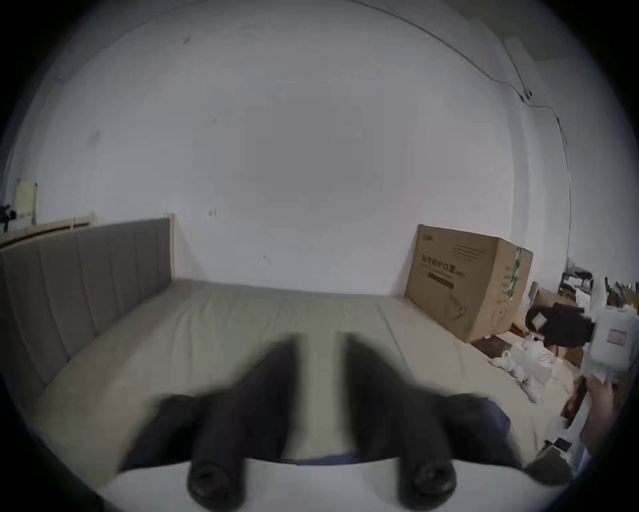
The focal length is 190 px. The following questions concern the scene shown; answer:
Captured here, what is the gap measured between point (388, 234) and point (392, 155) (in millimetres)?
495

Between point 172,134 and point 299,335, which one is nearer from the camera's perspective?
point 299,335

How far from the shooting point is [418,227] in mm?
1131

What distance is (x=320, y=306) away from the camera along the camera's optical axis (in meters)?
0.904

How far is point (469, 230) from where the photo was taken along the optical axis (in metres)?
1.181

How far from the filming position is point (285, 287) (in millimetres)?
1074

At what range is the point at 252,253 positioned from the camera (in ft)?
3.289

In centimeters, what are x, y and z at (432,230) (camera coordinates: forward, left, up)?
(100.7, -68.1, 15.9)

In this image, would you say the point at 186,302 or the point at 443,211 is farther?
the point at 443,211

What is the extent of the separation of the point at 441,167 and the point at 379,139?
0.505 meters

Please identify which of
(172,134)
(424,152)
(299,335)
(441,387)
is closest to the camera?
(441,387)

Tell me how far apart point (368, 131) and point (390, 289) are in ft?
3.299

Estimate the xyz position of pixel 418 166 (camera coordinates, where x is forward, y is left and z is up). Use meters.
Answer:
(1.039, -0.642, 0.587)

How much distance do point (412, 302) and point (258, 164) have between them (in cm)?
122.5

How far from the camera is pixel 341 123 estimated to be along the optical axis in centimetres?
91.4

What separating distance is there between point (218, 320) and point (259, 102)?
3.745 feet

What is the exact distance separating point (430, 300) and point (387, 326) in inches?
14.73

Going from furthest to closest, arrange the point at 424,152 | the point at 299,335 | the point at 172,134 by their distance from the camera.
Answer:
the point at 424,152, the point at 172,134, the point at 299,335

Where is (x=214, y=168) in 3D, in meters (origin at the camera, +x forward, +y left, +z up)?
(0.864, 0.579, 0.485)

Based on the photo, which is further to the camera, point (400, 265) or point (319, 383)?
point (400, 265)

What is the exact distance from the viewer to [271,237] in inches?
39.45

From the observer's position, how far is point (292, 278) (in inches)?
42.03

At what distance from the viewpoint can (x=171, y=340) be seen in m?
0.449
